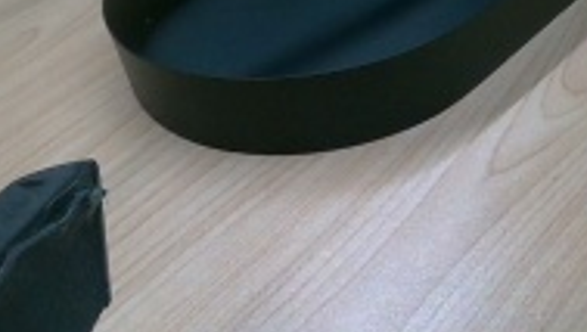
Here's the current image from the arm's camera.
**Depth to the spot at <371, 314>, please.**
17.0cm

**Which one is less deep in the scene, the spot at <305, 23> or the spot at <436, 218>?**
the spot at <436, 218>

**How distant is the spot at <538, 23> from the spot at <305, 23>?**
9.0cm

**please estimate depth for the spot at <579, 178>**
19.2cm

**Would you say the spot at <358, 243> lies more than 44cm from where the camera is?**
no

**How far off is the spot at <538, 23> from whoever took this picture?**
24.1cm

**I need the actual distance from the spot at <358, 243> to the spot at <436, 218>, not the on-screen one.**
2.3cm

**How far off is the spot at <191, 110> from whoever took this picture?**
22.2cm

